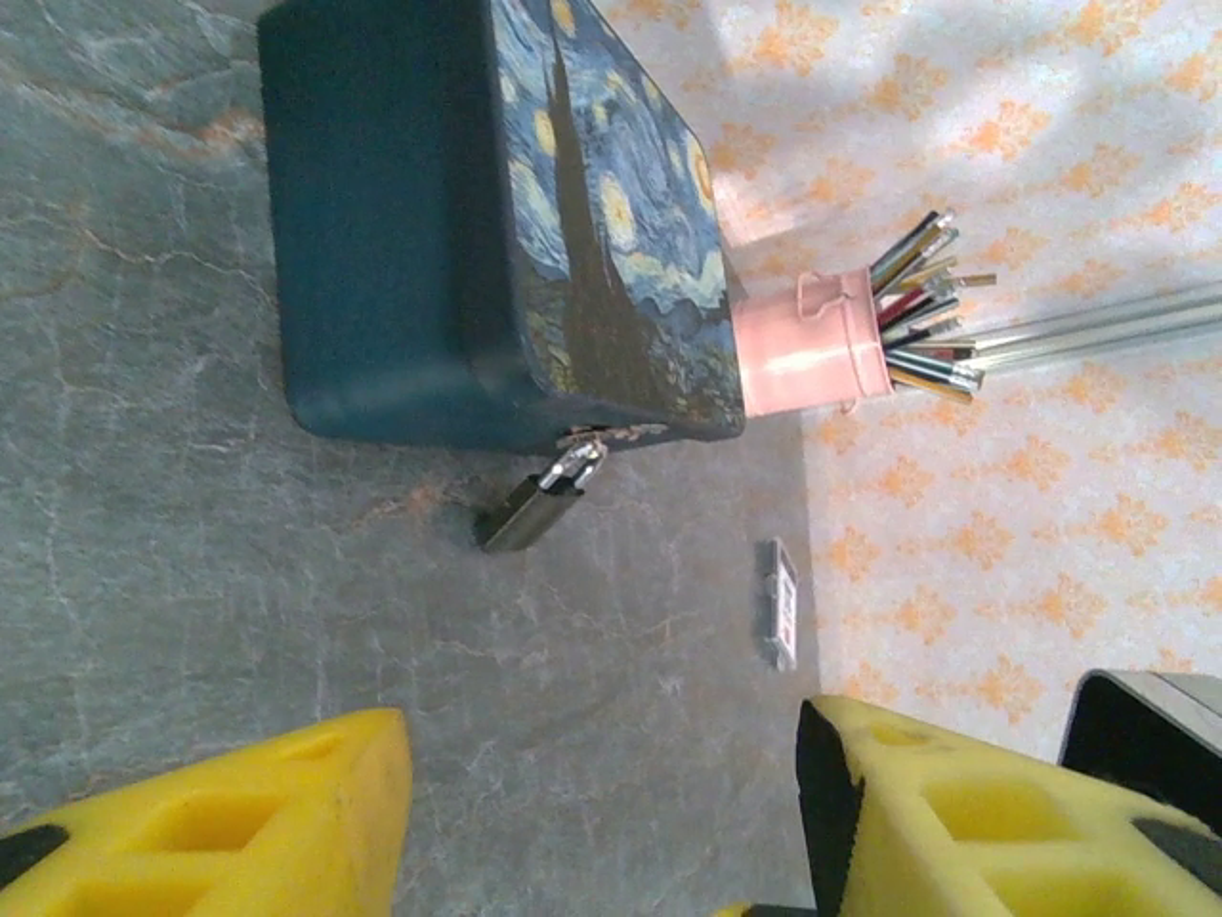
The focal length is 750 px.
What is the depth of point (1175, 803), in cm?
11.9
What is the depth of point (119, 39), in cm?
16.8
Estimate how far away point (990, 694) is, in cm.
68.0
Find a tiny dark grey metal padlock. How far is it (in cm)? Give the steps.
Location: (537, 505)
Edge pixels: (486, 549), (604, 446)
Size in the image = sqrt((604 - 486)**2 + (549 - 446)**2) = 157 px
Actual size ~ 5.3 cm
Depth = focal length * actual size / size in the image = 750 * 5.3 / 157 = 25.3 cm
